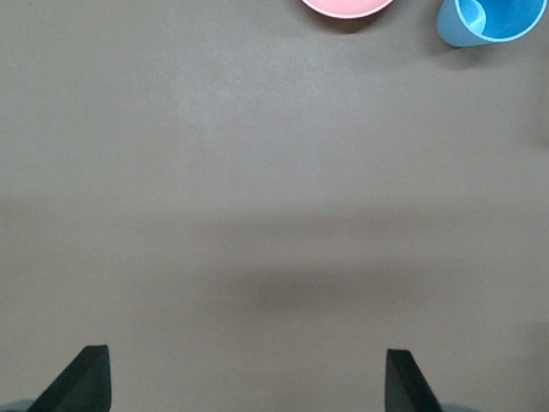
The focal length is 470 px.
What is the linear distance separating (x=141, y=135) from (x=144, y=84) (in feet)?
0.194

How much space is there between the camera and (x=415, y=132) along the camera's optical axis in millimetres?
532

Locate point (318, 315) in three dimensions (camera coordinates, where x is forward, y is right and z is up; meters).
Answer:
(0.571, 0.053, -0.132)

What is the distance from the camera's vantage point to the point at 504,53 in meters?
0.514

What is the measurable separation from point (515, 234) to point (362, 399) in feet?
0.890

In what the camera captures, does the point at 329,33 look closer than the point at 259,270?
Yes

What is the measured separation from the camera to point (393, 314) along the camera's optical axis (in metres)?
0.565

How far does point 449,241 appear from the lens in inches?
21.58

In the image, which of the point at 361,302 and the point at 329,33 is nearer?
the point at 329,33

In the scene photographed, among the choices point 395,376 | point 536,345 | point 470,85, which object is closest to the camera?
point 395,376

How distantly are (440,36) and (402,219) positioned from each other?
0.695ft

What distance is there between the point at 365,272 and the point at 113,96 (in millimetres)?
361

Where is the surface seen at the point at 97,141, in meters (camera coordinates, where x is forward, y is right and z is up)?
(0.554, -0.209, 0.077)

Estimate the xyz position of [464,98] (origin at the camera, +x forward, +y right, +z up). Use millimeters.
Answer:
(523, 216, 122)

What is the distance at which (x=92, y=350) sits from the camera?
14.7 cm

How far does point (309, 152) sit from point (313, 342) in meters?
0.231

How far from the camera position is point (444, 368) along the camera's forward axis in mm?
572

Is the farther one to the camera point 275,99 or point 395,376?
point 275,99

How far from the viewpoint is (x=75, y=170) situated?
561 mm

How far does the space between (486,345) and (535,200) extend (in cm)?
18.3

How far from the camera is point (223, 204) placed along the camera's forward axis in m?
0.556

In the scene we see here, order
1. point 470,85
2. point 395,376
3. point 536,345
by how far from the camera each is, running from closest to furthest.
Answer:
point 395,376 < point 470,85 < point 536,345

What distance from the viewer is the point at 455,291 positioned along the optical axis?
55.7 centimetres
